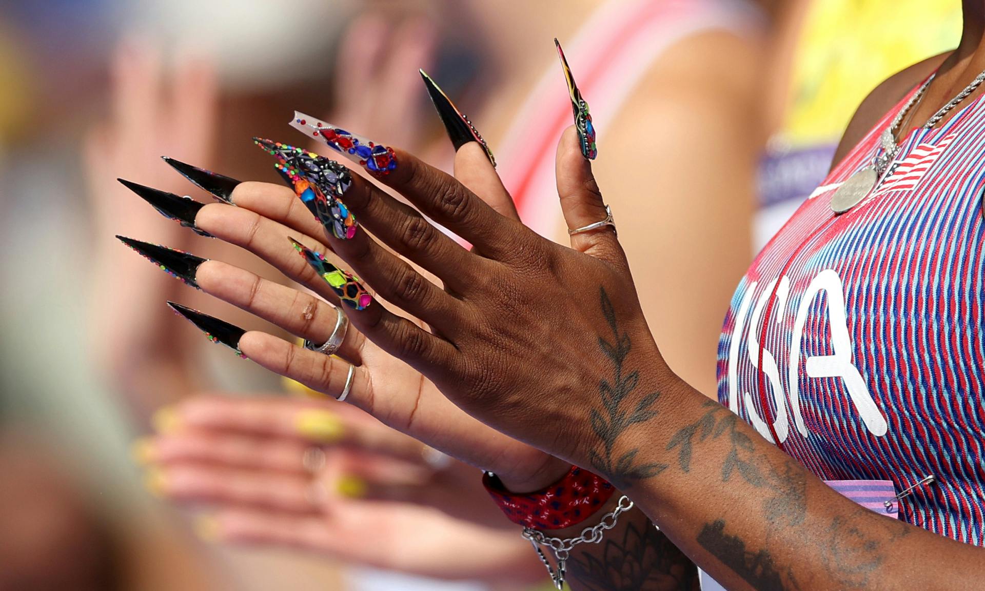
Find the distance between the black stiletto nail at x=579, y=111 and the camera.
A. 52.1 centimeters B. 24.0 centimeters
A. 52.1 centimeters
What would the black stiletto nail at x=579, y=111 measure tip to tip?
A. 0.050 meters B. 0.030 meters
A. 0.050 meters
